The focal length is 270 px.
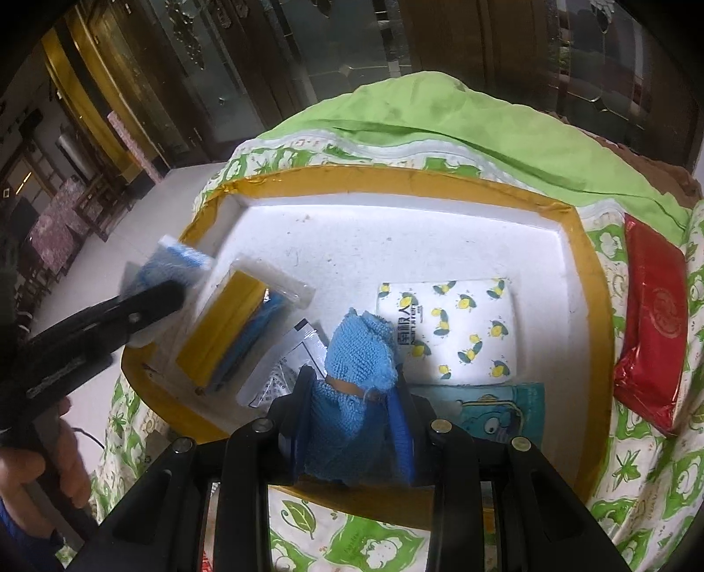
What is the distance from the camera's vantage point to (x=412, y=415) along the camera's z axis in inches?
3.25

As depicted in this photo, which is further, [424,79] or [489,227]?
[424,79]

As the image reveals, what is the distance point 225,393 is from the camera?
0.16m

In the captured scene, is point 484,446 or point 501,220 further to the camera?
point 501,220

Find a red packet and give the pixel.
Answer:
(651, 321)

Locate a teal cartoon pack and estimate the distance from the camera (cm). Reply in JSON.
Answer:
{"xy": [497, 409], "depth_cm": 10.6}

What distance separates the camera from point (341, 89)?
2.558ft

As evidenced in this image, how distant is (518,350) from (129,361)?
261mm

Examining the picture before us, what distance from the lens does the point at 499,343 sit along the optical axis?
0.12 m

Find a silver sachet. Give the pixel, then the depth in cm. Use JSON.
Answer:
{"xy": [282, 374], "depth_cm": 15.7}

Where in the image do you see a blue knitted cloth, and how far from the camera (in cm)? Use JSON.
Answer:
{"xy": [359, 357], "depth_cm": 9.8}

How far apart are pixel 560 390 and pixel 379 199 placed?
0.592 feet

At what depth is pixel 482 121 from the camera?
193 millimetres

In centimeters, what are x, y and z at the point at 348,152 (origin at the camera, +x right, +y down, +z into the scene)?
(0.1, -13.6, 21.7)

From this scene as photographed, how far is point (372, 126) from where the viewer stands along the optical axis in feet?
0.66

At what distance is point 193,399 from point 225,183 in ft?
0.62

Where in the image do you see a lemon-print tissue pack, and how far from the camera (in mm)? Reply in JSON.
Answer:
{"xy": [458, 326], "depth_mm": 126}

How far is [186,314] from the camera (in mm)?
200

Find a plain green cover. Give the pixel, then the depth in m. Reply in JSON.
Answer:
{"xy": [462, 128], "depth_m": 0.191}

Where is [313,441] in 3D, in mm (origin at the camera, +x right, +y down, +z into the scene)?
(-14, 54, 96)

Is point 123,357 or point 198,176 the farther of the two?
point 198,176

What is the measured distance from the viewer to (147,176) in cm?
171.6

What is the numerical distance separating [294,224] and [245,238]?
0.05 metres
